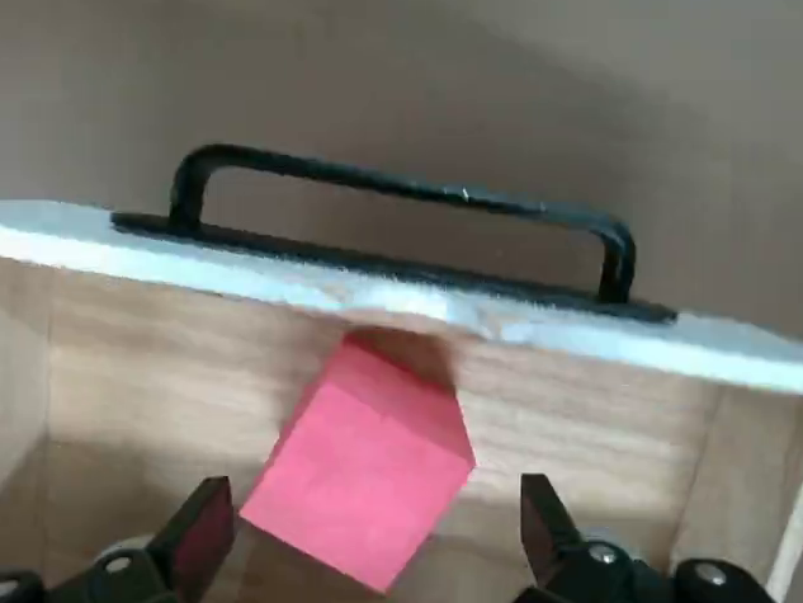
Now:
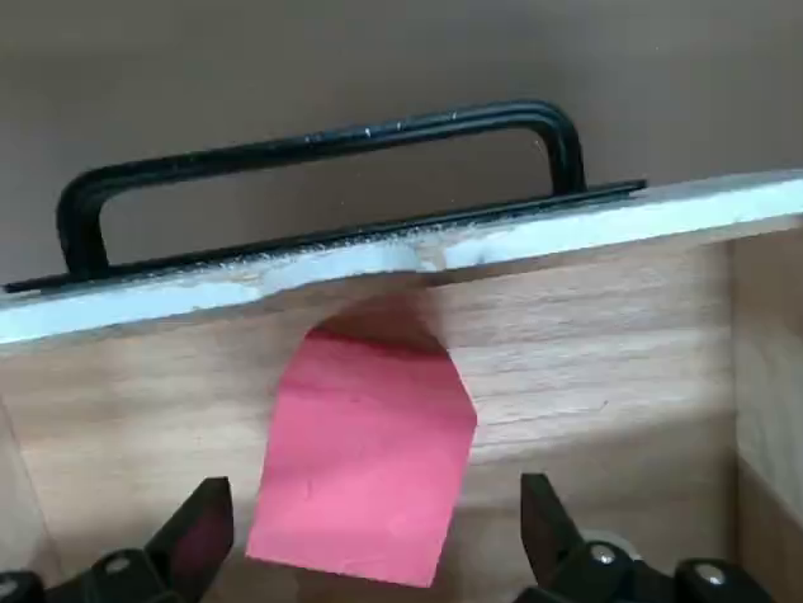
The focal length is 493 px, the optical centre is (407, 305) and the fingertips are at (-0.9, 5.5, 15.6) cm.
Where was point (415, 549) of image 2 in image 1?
[386, 556]
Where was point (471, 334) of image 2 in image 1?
[481, 384]
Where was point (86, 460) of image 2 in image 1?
[104, 377]
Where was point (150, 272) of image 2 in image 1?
[242, 249]
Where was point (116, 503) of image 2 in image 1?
[116, 423]
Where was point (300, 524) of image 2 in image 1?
[293, 503]
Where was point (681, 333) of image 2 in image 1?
[656, 442]
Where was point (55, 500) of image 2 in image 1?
[63, 404]
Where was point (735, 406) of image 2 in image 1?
[680, 519]
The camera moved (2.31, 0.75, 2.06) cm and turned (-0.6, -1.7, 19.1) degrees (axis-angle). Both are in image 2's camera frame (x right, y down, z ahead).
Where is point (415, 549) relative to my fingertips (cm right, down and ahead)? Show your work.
In image 1: (386, 556)
Lens distortion: small
Without the rotation = (386, 556) rotated by (0.6, 1.7, -19.1) degrees = (483, 541)
Parallax in x = 483 - 415 = 68 px
Pixels from centre = 483 - 407 = 76 px
Depth = (focal length × move right - pixels from centre × move ahead) / parallax = (493 × 2.31 - 76 × 2.06) / 68 = (1138.83 - 156.56) / 68 = 982.27 / 68 = 14.4 cm
Right of the camera = (x - centre x) × depth / focal length = (415 - 407) × 14.4 / 493 = 0.2 cm
Down from the camera = (y - centre y) × depth / focal length = (549 - 305) × 14.4 / 493 = 7.1 cm
Offset = (right, down, depth) - fingertips = (0.2, 7.1, 14.4) - (-0.9, 5.5, 15.6) = (1.1, 1.6, -1.2) cm
Would closing now pinch that exact spot? maybe
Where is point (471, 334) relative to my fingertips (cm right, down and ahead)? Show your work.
In image 1: (481, 384)
Lens distortion: small
Without the rotation = (481, 384) rotated by (0.6, 1.7, -19.1) degrees = (517, 348)
Parallax in x = 517 - 471 = 46 px
Pixels from centre = 517 - 407 = 110 px
Depth = (focal length × move right - pixels from centre × move ahead) / parallax = (493 × 2.31 - 110 × 2.06) / 46 = (1138.83 - 226.6) / 46 = 912.23 / 46 = 19.8 cm
Right of the camera = (x - centre x) × depth / focal length = (471 - 407) × 19.8 / 493 = 2.6 cm
Down from the camera = (y - centre y) × depth / focal length = (334 - 305) × 19.8 / 493 = 1.2 cm
Offset = (right, down, depth) - fingertips = (2.6, 1.2, 19.8) - (-0.9, 5.5, 15.6) = (3.5, -4.3, 4.2) cm
Would closing now pinch that exact spot? no
